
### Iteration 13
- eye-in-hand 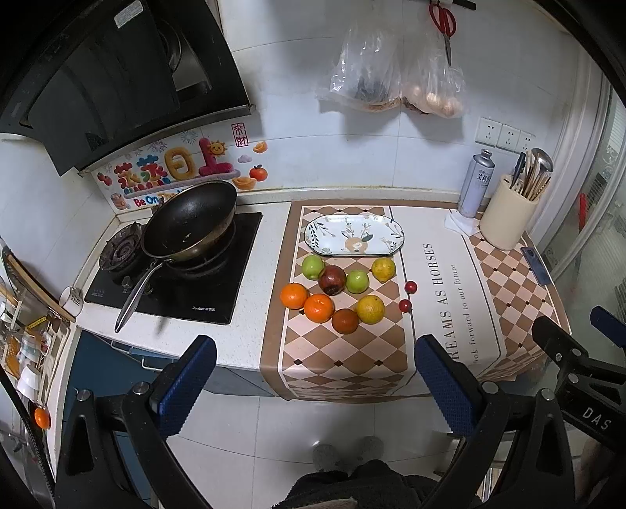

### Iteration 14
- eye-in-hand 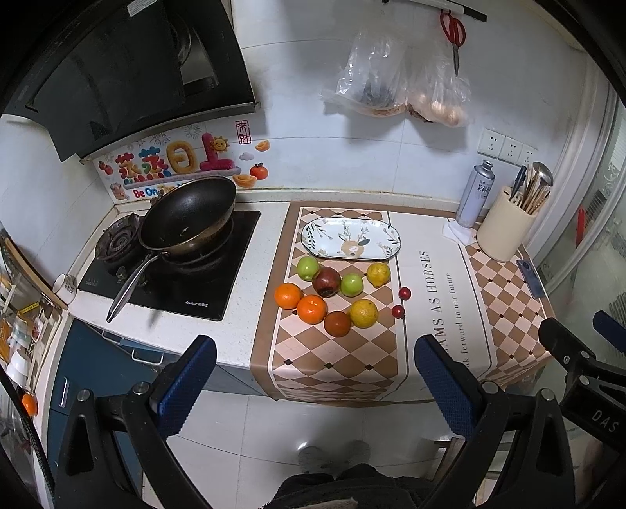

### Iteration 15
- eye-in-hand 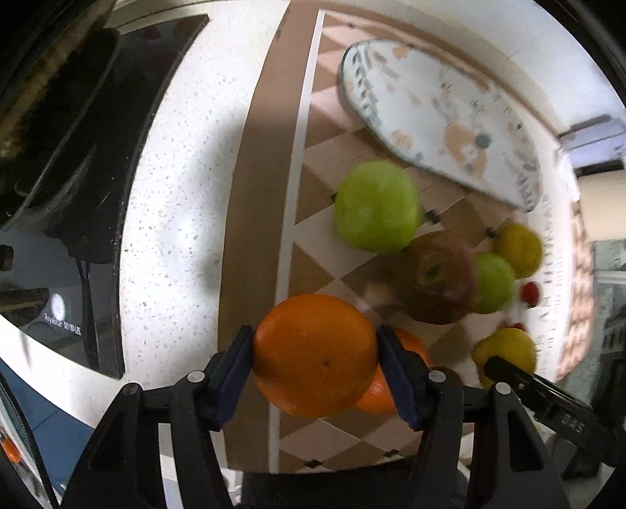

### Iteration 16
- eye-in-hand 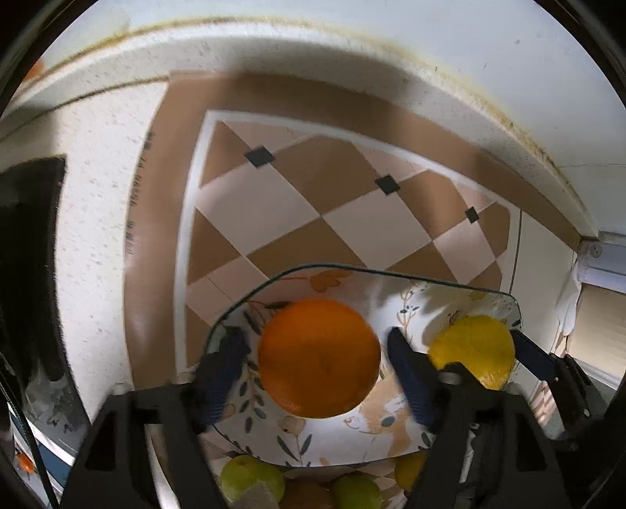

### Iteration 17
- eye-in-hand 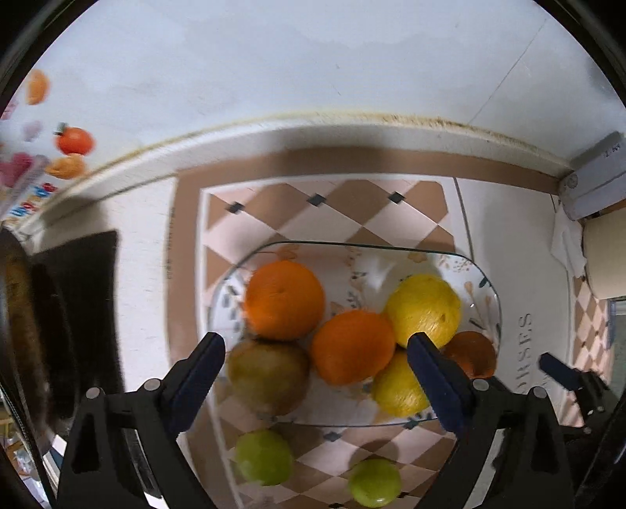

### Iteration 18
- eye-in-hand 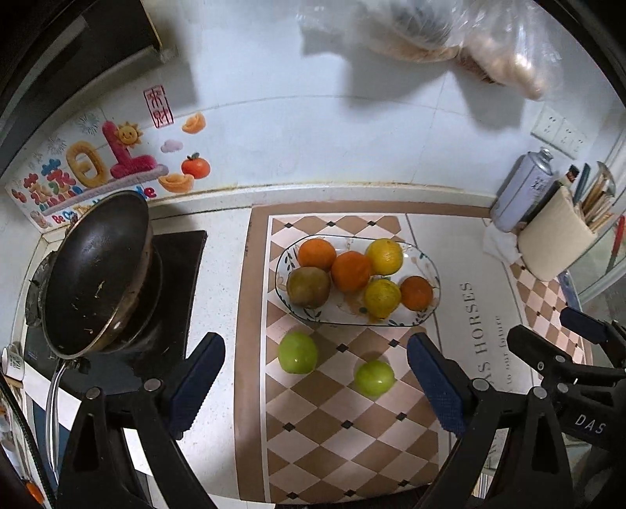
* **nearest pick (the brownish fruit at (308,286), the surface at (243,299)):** the brownish fruit at (308,286)
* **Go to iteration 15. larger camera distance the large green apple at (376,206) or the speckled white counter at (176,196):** the speckled white counter
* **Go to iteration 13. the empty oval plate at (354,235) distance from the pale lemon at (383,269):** 165mm
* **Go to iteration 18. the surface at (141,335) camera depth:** 342mm
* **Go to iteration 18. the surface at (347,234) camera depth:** 461mm
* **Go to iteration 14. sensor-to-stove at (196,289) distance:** 587mm
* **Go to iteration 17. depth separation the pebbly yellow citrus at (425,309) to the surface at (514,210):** 78mm
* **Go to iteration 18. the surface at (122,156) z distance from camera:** 337mm
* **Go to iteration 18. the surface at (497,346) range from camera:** 339mm
